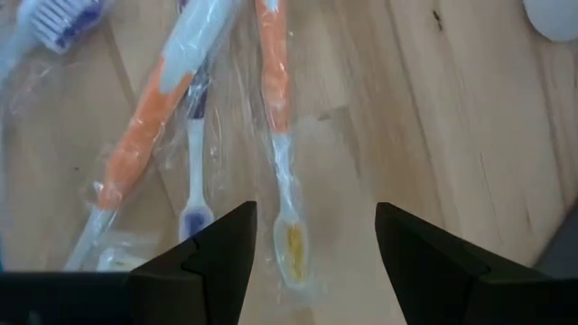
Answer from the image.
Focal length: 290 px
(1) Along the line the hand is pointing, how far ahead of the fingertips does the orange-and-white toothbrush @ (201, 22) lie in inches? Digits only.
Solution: 0.9
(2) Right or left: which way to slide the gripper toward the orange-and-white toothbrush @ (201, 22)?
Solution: left
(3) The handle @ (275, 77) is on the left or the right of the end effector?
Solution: left
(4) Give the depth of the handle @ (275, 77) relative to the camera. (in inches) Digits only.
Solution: 4.9
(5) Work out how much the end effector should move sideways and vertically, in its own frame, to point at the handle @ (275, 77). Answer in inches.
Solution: left 0.6, up 1.8
